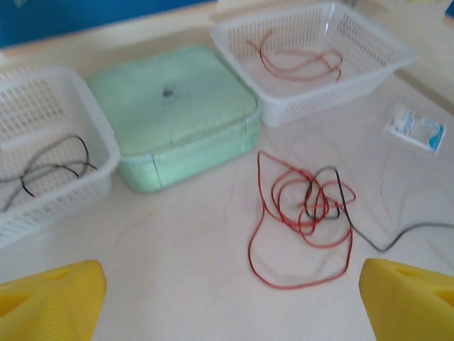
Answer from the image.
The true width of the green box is 22.8 cm.
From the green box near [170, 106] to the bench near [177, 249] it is 22.1 cm.
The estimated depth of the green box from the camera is 44.8 cm.
